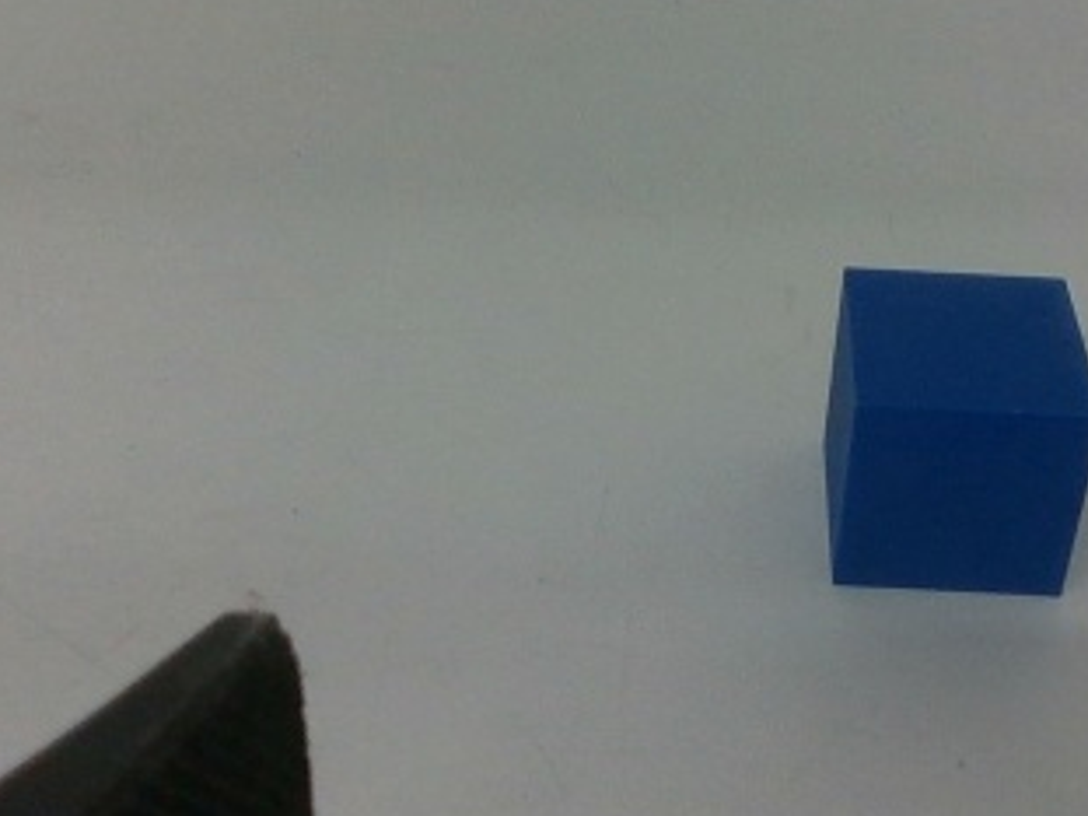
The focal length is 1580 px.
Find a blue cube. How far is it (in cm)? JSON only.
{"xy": [967, 404], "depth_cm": 30.6}
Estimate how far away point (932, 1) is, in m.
0.60
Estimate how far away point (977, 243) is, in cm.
45.4
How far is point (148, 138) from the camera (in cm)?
48.0
